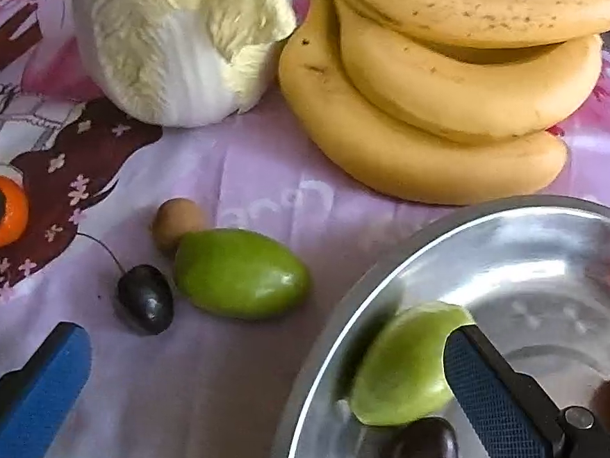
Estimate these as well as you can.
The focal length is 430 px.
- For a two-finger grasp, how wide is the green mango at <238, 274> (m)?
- Just about 0.04 m.
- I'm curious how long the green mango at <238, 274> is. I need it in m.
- Roughly 0.06 m.
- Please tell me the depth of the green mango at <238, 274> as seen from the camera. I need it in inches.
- It's 7 in away.
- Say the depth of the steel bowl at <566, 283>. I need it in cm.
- Approximately 17 cm.
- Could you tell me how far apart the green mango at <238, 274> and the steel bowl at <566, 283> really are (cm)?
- The distance is about 16 cm.
